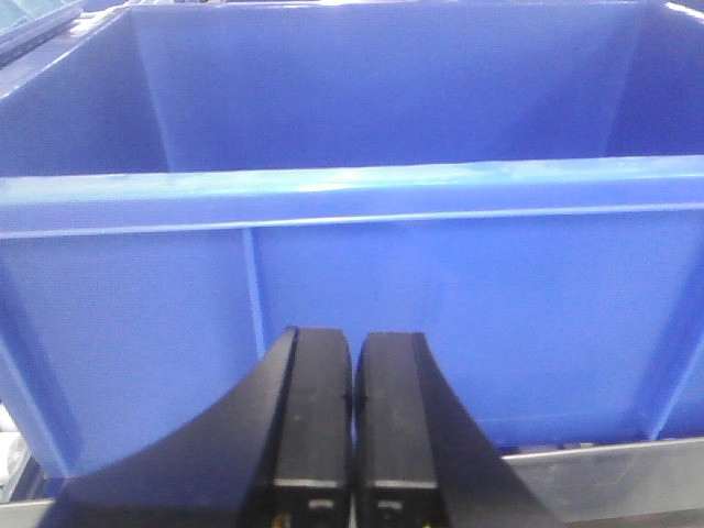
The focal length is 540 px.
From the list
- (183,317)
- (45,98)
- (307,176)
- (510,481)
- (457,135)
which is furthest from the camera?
(457,135)

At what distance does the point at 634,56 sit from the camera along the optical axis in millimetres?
493

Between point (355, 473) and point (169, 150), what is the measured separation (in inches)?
17.92

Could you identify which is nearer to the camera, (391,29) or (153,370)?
(153,370)

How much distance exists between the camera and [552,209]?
195 mm

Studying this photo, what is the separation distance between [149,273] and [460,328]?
13.2cm

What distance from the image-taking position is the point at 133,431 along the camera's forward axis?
259mm

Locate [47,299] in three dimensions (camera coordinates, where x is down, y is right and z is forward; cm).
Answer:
(2.3, -11.3, 21.2)

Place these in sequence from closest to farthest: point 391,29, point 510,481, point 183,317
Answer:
point 510,481 → point 183,317 → point 391,29

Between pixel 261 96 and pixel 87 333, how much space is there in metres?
0.318

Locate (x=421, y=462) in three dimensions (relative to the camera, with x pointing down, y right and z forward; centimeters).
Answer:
(3.1, 1.1, 7.6)

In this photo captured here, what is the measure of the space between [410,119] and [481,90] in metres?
0.070

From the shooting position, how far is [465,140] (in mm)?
515

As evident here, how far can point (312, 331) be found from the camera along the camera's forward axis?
11.6 cm

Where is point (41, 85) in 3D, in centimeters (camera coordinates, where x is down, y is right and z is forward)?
(-8.2, -15.8, 28.9)

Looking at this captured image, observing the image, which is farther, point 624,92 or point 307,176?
point 624,92

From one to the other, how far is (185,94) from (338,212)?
1.141 ft

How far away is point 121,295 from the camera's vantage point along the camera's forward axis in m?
0.213

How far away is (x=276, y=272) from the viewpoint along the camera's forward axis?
0.695 feet

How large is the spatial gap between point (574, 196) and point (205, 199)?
0.419 feet

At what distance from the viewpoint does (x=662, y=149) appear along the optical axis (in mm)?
451

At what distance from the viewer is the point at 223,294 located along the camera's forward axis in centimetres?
21.6

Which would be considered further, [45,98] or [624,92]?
[624,92]
